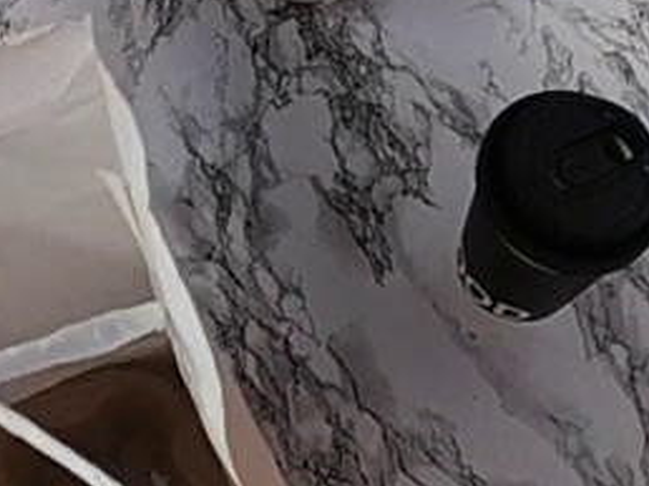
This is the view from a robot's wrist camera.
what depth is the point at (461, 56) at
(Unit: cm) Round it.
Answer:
54 cm.
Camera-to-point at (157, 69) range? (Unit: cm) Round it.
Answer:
51 cm.
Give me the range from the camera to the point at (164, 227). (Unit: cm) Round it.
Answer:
47 cm.
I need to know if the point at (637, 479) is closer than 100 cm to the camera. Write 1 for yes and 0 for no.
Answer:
1
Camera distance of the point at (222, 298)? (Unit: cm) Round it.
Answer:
45 cm.
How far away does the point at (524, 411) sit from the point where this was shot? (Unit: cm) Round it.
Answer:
44 cm.
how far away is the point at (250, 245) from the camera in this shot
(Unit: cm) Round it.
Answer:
47 cm.
